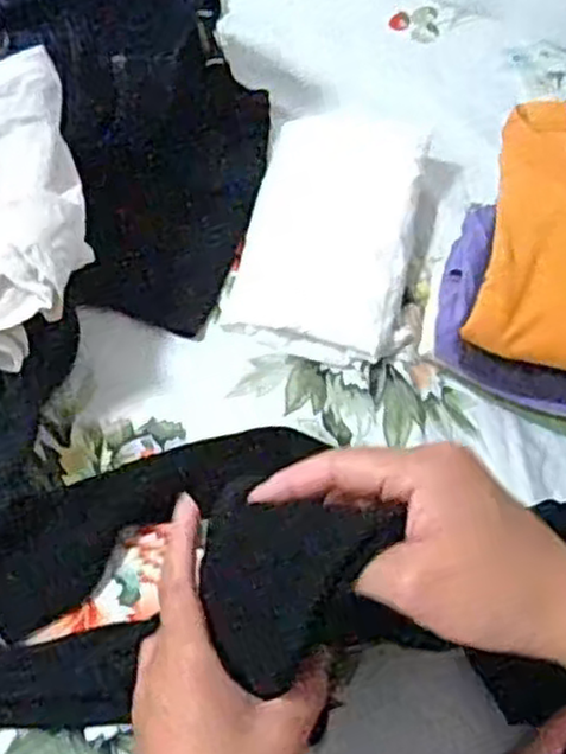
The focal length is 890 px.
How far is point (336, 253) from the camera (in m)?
0.771
